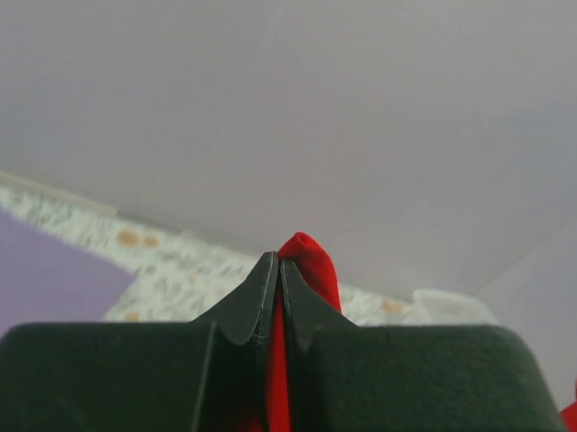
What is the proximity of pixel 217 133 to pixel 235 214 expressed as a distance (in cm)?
18.1

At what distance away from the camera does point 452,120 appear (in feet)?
2.108

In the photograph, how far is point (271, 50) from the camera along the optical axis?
0.534m

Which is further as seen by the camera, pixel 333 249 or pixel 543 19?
pixel 333 249

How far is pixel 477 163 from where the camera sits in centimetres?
70.9

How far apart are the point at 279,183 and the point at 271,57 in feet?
0.766

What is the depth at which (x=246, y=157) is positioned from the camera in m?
0.647

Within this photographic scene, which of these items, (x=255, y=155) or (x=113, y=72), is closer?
(x=113, y=72)

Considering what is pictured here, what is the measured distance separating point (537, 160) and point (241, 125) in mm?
586

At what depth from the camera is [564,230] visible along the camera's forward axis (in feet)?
2.850

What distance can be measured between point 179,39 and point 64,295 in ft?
1.269

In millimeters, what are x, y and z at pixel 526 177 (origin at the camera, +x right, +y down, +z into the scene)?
(490, -80, 745)

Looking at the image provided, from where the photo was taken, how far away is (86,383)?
0.096 ft

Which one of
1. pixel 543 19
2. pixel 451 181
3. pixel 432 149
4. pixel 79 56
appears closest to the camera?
pixel 79 56

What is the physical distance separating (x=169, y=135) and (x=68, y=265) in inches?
10.11

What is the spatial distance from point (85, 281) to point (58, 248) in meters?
0.072

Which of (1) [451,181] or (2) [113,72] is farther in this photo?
(1) [451,181]

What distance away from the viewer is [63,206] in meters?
0.586

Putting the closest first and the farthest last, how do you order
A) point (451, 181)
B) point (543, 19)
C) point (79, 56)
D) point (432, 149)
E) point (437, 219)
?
point (79, 56)
point (543, 19)
point (432, 149)
point (451, 181)
point (437, 219)

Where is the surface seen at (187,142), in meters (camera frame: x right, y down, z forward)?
(-0.173, -0.126, 0.615)

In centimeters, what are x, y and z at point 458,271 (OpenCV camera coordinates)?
(43.8, 14.1, 92.9)

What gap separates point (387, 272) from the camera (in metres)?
0.901

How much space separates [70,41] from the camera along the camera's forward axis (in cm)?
49.4
